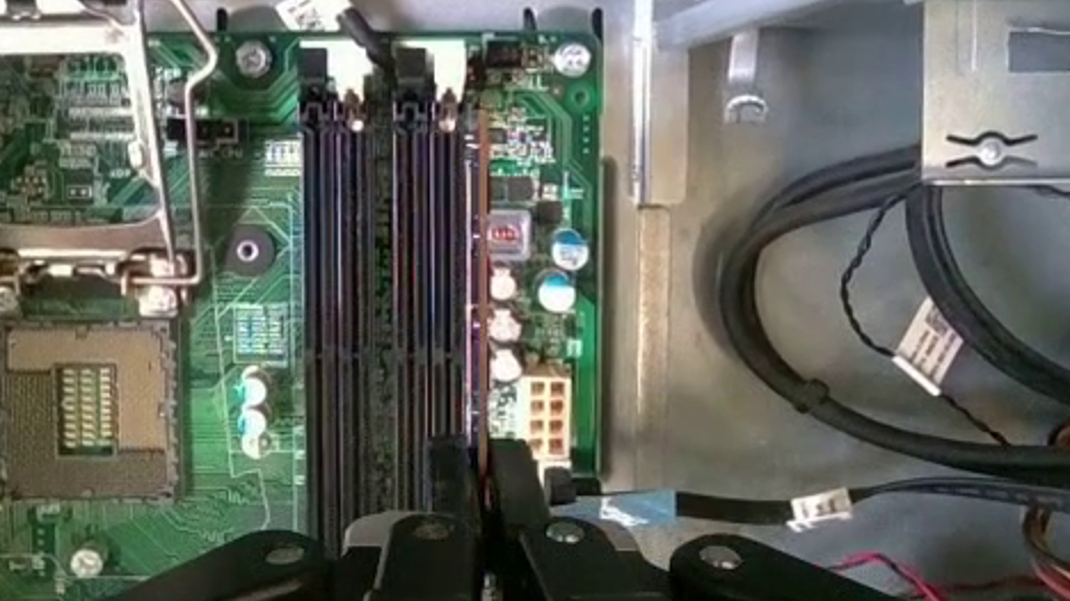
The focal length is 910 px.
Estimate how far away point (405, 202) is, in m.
0.200
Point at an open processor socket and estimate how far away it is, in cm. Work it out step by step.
Location: (85, 405)
Opposite edges: (88, 327), (88, 497)
Size in pixels = 497 - 327 = 170 px
Actual size ≈ 3.9 cm
Distance = focal length × actual size / size in pixels = 910 × 3.9 / 170 = 20.9 cm
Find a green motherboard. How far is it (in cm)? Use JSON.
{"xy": [94, 199], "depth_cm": 20.4}
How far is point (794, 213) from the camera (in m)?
0.213
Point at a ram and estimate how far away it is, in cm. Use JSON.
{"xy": [469, 291], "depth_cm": 20.1}
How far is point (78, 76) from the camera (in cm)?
20.3
